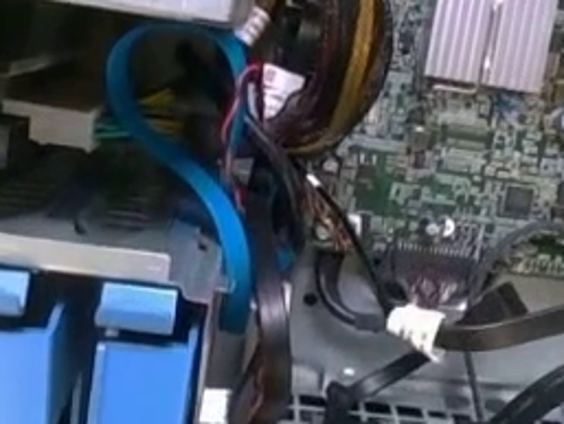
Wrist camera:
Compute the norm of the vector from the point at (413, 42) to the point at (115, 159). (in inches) 4.8 inches
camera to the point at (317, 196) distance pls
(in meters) 0.322 meters
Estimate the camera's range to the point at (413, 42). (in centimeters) 31.1 centimeters
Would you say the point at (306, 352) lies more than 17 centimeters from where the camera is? yes
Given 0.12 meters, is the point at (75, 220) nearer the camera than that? no
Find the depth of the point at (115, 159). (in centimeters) 25.2 centimeters
